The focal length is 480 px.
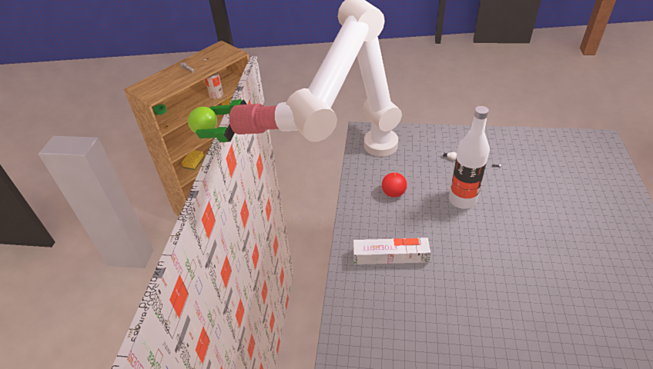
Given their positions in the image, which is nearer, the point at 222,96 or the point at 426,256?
the point at 426,256

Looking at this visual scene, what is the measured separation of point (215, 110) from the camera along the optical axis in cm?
114.8

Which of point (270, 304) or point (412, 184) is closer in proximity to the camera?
point (412, 184)

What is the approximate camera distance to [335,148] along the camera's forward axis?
115.89 inches

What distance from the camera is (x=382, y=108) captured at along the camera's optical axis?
4.489 feet

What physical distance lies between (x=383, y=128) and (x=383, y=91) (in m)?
0.12

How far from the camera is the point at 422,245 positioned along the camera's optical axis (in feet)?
3.86

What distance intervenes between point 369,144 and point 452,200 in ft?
1.02

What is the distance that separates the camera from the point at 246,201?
144.7 centimetres

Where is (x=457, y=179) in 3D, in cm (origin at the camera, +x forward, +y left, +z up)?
(125.2, -34.2, 1.3)

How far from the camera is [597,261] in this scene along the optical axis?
1.16m

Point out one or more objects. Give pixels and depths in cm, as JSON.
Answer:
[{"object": "bottle", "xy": [470, 163], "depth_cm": 119.2}, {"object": "box", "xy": [391, 250], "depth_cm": 116.8}]

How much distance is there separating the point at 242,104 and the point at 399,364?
671 mm

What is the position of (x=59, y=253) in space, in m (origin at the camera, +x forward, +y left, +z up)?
(2.464, 1.366, -0.353)

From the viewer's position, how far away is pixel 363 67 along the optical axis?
1.26 m

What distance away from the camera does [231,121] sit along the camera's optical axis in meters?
1.07

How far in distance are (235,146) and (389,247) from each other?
0.50m

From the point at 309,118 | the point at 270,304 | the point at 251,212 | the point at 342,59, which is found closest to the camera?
the point at 309,118
